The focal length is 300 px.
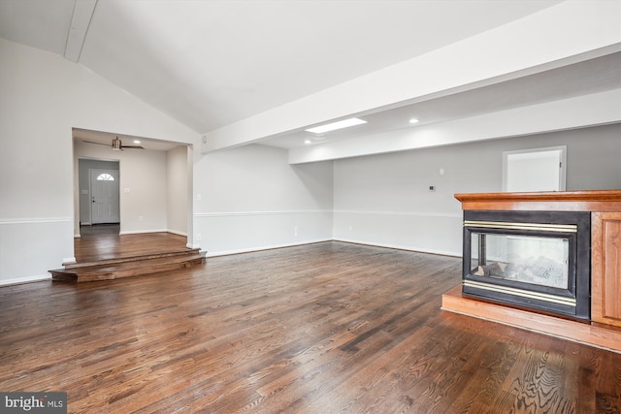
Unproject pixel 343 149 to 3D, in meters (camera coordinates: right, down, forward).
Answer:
(0.69, -1.21, 6.34)

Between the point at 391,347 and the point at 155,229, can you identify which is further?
the point at 155,229

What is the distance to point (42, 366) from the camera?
2035 mm

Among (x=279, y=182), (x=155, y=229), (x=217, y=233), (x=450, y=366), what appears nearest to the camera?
(x=450, y=366)

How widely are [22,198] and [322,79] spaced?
4.36 metres

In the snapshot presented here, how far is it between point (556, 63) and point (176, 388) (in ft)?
10.8

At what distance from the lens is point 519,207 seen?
2.79 m

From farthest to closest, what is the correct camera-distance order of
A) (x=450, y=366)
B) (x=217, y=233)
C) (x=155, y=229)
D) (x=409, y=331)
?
1. (x=155, y=229)
2. (x=217, y=233)
3. (x=409, y=331)
4. (x=450, y=366)

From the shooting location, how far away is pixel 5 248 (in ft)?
13.1

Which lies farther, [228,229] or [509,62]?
[228,229]

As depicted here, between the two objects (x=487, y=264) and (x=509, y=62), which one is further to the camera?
(x=487, y=264)

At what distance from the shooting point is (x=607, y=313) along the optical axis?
94.6 inches

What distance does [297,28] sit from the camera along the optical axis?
277cm

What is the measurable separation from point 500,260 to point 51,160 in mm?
5911

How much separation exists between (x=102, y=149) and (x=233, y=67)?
621 centimetres

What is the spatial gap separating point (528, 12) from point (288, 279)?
377 cm

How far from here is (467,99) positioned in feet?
12.5

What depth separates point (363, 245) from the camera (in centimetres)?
749

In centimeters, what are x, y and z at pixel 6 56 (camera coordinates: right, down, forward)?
(-403, -199, 397)

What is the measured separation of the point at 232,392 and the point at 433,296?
2.63 metres

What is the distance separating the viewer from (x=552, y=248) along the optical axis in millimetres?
2695

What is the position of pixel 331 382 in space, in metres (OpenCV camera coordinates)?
(0.13, 1.10, 1.88)

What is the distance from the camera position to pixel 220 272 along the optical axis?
15.4 feet
